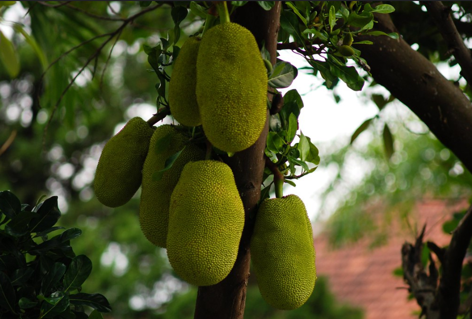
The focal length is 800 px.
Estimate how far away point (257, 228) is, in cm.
235.2
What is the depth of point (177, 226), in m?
2.119
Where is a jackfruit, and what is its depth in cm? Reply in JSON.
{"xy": [231, 87], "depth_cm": 204.7}
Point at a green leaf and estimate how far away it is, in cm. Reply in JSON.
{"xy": [91, 301], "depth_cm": 233.8}
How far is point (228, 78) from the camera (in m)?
2.053
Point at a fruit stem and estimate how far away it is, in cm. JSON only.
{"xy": [276, 177], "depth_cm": 250.2}
